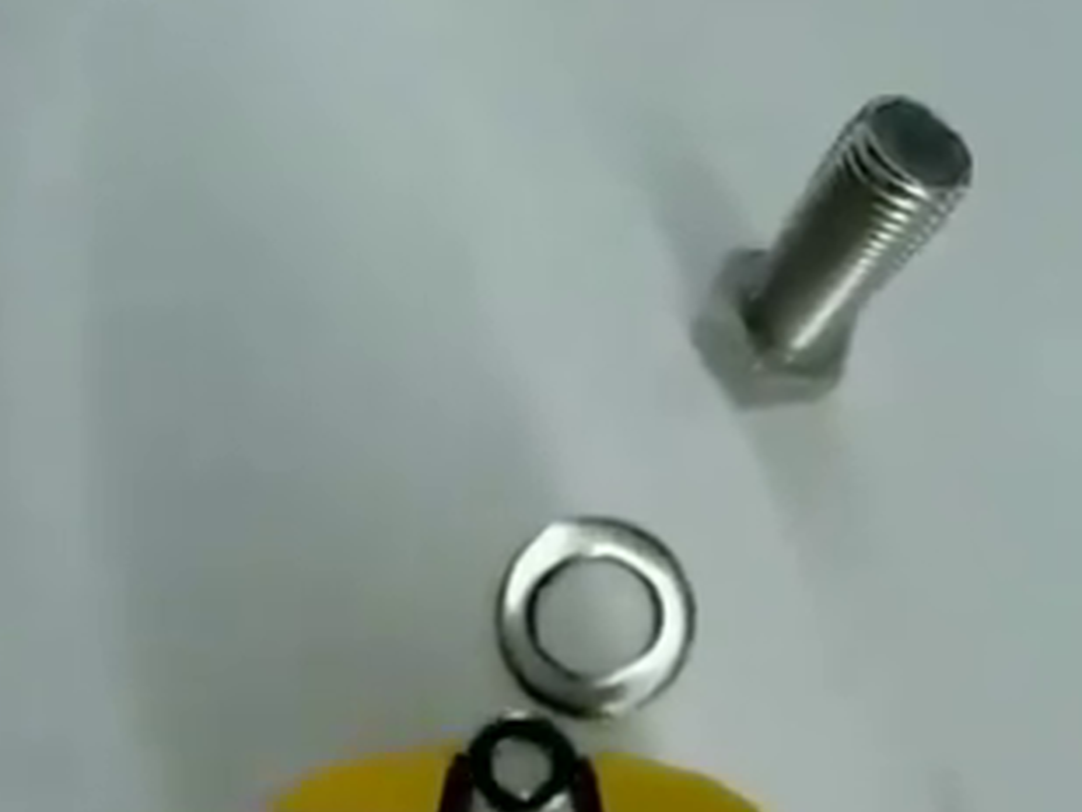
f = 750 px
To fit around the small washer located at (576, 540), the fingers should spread 0.03 m.
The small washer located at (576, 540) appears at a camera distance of 0.13 m.
